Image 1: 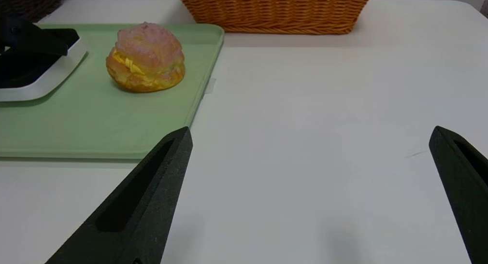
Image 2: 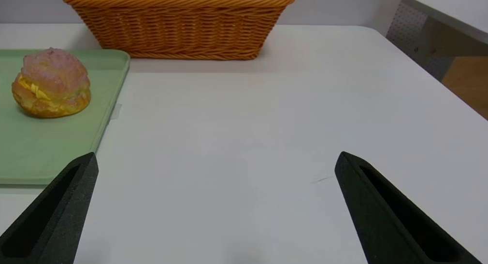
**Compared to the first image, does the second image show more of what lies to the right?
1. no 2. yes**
2

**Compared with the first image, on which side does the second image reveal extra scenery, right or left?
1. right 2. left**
1

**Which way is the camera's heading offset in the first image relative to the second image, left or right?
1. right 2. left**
2

